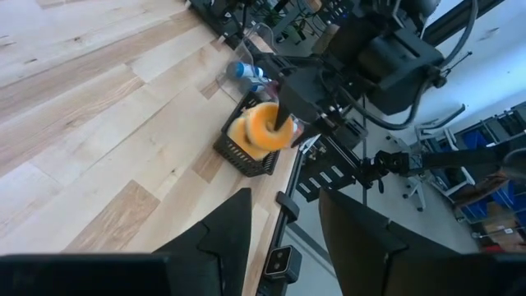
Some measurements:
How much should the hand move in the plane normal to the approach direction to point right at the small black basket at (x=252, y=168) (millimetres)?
left: 32 mm, then down: 127 mm

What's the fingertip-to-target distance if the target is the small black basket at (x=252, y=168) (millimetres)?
346 mm

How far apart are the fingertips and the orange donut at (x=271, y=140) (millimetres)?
319 mm

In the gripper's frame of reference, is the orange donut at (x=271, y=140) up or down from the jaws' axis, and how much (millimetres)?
down: 74 mm

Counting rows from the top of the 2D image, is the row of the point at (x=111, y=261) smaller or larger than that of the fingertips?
larger

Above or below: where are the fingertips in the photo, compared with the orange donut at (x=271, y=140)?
below

